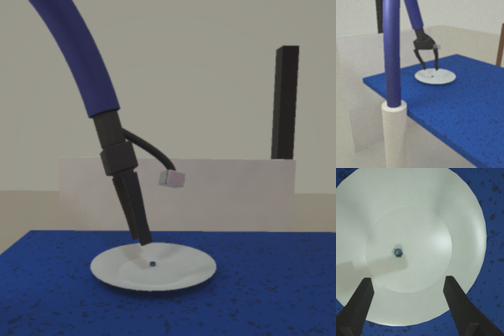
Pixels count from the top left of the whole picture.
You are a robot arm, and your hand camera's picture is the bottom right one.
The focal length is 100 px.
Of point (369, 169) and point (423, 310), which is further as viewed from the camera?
point (423, 310)

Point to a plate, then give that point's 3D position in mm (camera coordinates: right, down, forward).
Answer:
[408, 223], at (-14, -34, 125)

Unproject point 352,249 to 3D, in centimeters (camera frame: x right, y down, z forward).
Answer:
(-7.4, -0.2, 10.8)

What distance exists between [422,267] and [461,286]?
0.064 metres

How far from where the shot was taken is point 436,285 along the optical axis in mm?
154

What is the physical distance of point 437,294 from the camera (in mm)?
153

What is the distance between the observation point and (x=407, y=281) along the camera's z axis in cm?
14.2

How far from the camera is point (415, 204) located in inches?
4.77

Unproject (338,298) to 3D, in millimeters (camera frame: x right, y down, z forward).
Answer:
(-90, 52, 108)

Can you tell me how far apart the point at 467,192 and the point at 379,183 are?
96 millimetres

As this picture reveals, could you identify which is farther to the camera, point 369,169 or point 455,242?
point 455,242

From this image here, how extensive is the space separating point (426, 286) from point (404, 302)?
0.125 ft

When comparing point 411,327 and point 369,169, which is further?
point 411,327

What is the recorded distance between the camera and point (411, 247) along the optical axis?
133mm

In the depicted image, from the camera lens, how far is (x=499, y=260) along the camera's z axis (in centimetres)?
18.6

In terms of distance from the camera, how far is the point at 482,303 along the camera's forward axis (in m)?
0.199

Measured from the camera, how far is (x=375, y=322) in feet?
0.418

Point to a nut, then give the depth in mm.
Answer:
[399, 255], 126 mm

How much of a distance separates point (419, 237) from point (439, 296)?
90 millimetres
